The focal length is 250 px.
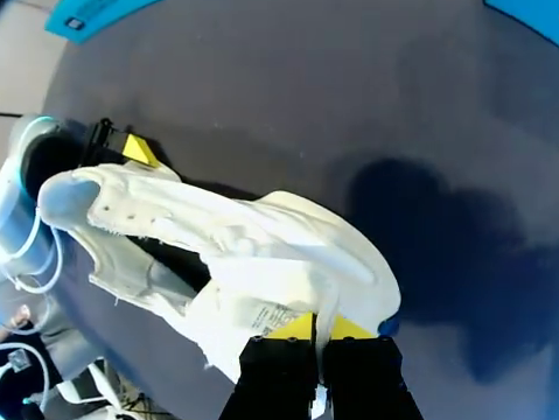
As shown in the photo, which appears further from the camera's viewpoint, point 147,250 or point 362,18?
point 147,250

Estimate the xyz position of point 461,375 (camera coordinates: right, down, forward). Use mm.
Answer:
(163, 156, 143)

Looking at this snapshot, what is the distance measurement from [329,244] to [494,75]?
20.3 centimetres

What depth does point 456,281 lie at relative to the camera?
14.7 cm

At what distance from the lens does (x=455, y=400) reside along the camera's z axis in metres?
0.143

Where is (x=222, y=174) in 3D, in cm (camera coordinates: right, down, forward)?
(-5.0, -3.0, 20.6)

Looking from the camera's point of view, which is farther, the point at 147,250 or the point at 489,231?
the point at 147,250

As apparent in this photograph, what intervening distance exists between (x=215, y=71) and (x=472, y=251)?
27.5 centimetres

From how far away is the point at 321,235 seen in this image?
131 mm

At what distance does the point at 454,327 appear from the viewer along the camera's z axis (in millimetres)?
147

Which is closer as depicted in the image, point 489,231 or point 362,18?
point 489,231

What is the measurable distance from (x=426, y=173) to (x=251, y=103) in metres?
0.151

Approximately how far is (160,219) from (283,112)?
125 mm

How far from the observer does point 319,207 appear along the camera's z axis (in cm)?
17.5

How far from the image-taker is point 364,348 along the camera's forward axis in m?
0.074

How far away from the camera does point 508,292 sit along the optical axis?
0.424 feet

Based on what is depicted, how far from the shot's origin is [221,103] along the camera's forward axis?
20.5cm

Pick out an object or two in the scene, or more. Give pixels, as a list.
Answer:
- shoe tongue [253,314]
